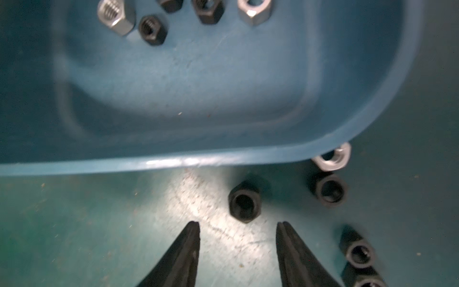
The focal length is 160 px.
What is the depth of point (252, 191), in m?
0.121
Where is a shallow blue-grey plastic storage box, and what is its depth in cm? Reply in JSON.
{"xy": [241, 94], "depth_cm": 12.9}
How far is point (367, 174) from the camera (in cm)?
11.9
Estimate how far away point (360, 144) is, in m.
0.120
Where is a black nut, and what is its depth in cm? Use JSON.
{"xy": [209, 9], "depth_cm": 12.1}
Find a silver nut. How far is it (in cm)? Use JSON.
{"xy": [115, 11], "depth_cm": 13.2}
